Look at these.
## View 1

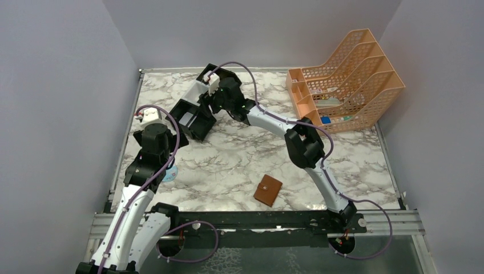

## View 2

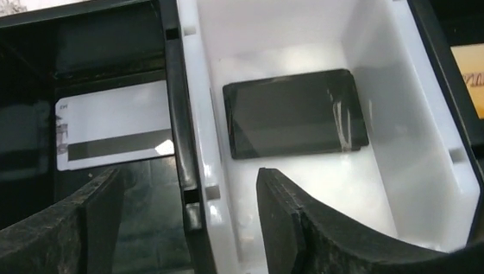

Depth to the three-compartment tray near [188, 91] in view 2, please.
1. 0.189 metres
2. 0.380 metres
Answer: 1
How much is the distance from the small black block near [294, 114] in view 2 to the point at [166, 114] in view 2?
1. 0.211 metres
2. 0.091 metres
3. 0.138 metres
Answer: 2
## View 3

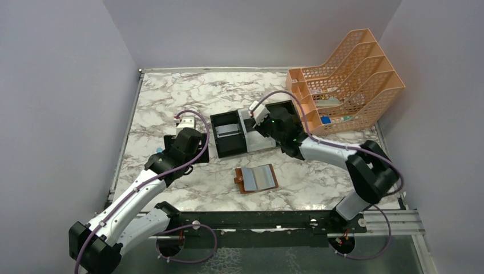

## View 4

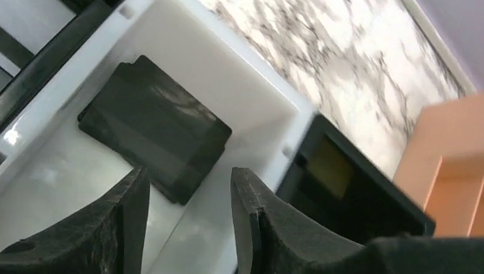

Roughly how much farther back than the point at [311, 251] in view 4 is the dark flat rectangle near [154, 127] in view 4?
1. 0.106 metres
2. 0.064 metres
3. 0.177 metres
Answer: 3
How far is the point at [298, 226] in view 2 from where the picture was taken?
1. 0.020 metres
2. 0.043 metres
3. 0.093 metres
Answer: 3
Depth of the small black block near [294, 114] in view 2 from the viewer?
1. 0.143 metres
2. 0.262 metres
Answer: 2
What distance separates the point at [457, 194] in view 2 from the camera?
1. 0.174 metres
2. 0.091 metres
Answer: 1
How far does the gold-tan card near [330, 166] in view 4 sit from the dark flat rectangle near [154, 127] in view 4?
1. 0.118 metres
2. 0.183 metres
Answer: 1
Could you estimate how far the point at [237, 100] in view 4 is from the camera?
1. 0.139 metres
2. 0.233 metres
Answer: 2
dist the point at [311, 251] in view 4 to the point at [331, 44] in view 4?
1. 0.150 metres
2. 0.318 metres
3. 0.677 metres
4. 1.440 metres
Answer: 2
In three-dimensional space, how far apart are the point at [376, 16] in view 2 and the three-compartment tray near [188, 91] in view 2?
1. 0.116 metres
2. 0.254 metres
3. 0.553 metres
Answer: 1
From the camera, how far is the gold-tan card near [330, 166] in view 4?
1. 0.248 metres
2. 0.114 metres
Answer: 1
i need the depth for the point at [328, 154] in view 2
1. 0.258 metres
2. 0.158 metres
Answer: 1
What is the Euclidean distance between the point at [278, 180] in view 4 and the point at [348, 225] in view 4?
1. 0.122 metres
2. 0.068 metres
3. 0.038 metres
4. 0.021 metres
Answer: 1
